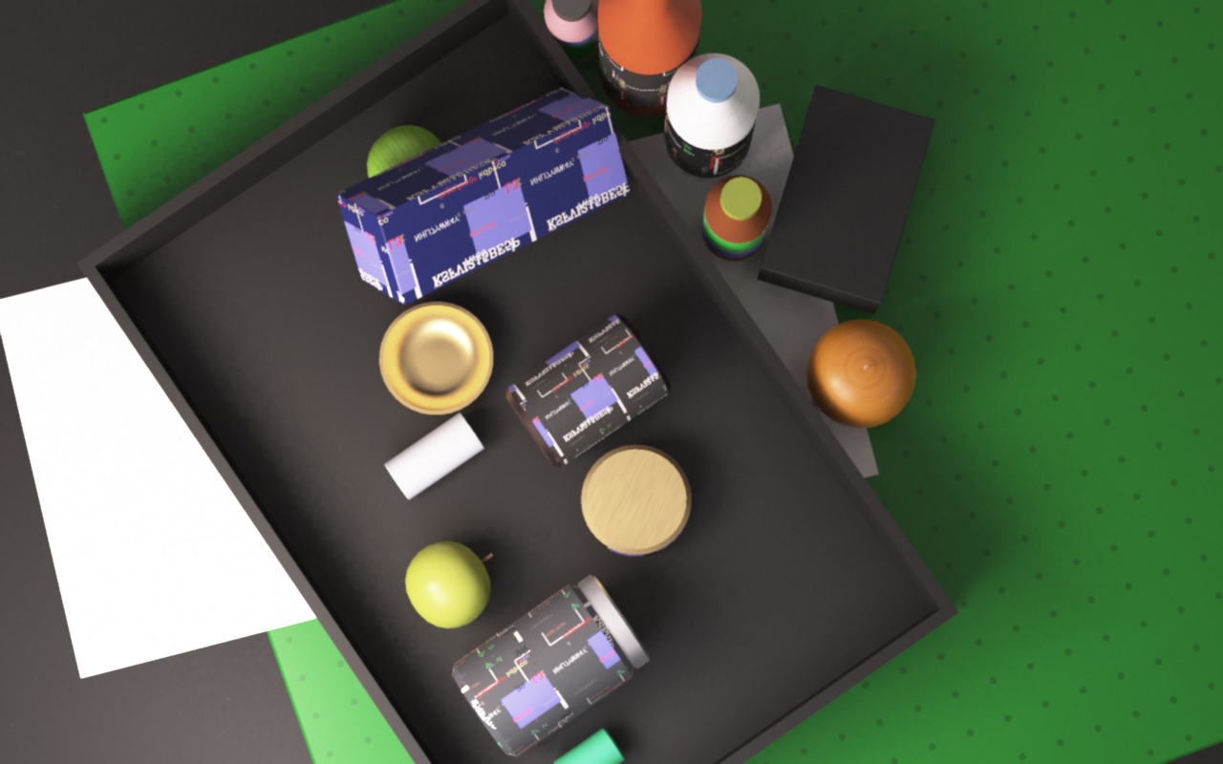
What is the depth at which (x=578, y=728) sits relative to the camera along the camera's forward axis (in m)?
2.131

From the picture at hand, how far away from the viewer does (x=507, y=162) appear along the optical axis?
2059 millimetres

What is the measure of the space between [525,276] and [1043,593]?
1.561 feet

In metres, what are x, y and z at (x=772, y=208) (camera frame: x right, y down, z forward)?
(0.128, -0.137, 2.181)

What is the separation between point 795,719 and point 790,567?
13.8 cm

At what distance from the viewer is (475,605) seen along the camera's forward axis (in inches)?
82.32

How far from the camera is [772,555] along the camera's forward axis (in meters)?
2.146

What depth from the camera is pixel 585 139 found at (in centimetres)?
209.1

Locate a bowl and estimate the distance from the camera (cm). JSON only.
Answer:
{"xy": [436, 358], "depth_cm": 216.1}

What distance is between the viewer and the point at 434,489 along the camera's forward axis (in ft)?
7.063

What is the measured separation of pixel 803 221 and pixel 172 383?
49.8cm

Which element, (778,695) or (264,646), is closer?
(778,695)

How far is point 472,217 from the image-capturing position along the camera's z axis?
2057 mm

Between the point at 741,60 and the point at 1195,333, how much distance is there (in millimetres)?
419

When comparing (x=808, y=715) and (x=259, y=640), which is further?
(x=259, y=640)

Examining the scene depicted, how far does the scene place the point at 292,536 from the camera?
2149mm

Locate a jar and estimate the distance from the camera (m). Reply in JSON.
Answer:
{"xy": [549, 666], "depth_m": 2.051}

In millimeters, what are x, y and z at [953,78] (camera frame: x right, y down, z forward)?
(273, -242, 2195)
